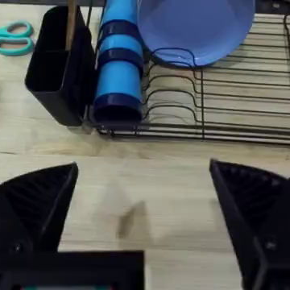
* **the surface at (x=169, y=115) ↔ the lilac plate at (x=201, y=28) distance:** 6.0 inches.
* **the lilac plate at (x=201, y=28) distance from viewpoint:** 19.0 inches.
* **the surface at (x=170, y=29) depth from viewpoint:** 19.0 inches.
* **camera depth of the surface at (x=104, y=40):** 18.0 inches.
